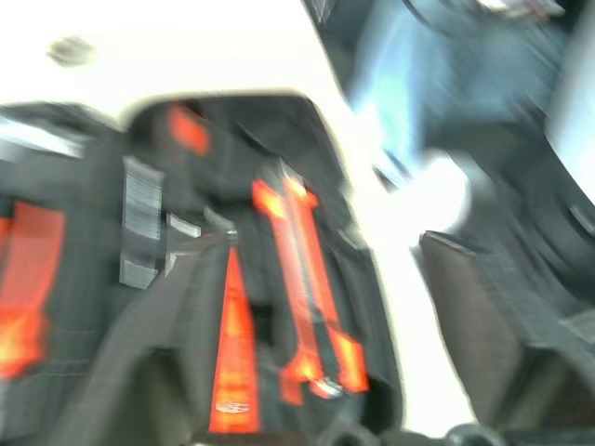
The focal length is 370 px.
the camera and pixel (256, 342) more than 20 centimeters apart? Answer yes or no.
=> no
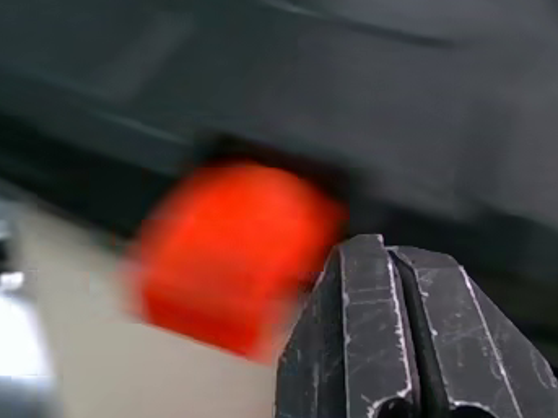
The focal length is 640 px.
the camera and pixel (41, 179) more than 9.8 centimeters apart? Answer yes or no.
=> yes
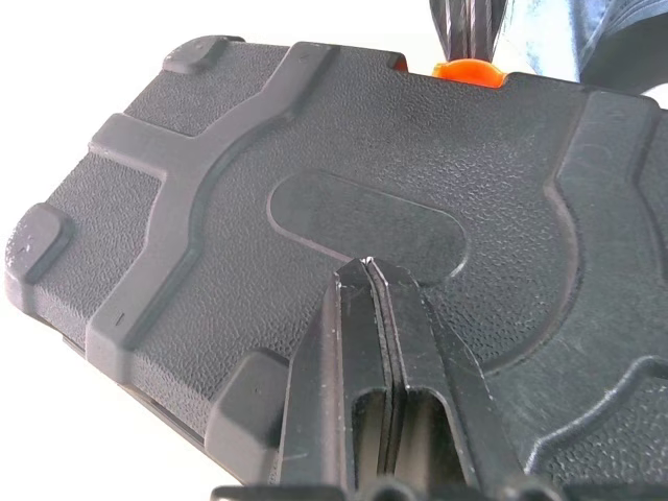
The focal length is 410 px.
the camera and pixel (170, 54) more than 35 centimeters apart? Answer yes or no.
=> no
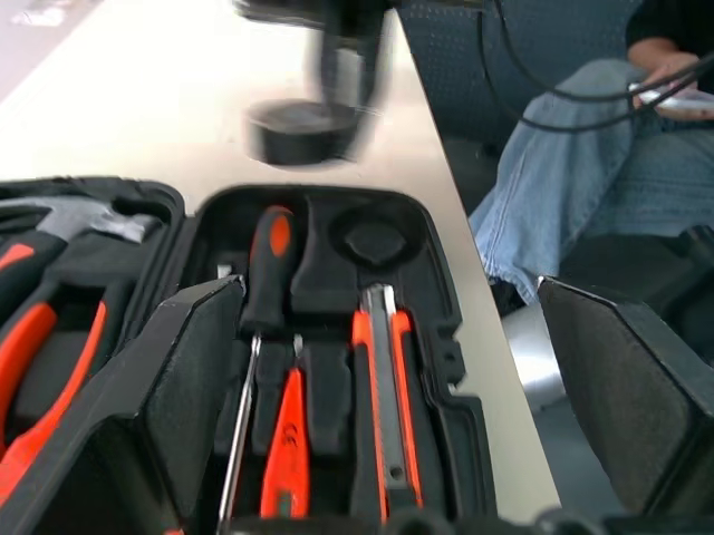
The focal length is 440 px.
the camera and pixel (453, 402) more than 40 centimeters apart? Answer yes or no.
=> no
